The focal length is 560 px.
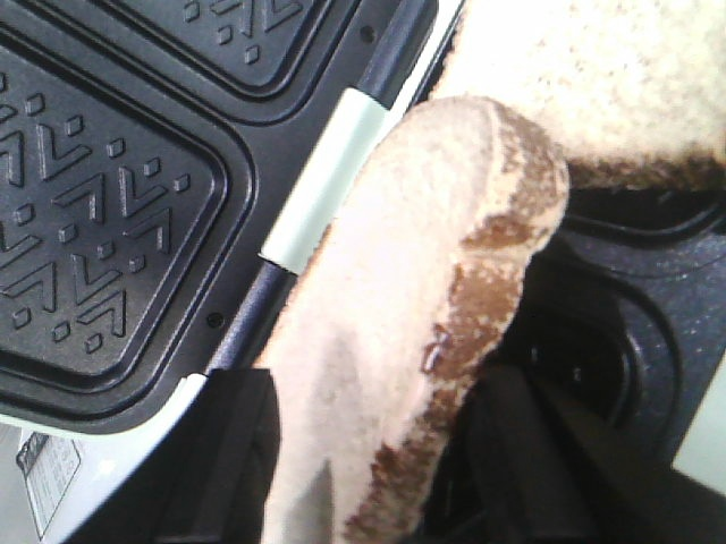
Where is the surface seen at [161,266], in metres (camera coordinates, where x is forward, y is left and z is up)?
(0.210, 0.074, -0.003)

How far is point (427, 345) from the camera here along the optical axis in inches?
4.49

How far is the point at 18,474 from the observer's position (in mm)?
512

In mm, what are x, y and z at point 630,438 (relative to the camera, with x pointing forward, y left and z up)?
(120, -57, -38)

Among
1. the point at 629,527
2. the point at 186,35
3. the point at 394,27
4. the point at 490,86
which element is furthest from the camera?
the point at 394,27

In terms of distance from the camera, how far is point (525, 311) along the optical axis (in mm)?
152

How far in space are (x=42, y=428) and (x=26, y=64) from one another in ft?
0.418

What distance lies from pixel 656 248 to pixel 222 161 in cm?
15.1

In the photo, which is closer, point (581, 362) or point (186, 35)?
point (581, 362)

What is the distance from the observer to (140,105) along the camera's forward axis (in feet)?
0.657

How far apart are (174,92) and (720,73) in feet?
0.554

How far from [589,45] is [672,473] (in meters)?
0.121

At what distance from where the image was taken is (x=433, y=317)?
0.114 m

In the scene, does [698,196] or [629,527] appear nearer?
[629,527]

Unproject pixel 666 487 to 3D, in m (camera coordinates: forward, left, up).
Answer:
(0.072, -0.039, -0.029)

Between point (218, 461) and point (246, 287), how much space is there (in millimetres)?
139

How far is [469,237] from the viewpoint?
11.2cm

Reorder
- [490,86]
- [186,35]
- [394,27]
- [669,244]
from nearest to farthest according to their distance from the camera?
1. [669,244]
2. [490,86]
3. [186,35]
4. [394,27]

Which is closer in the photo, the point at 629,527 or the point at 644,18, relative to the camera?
the point at 629,527

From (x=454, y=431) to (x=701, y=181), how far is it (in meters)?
0.079

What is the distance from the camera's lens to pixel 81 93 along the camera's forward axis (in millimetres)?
192

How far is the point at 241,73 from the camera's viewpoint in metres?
0.213

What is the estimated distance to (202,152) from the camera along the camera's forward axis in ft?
0.692
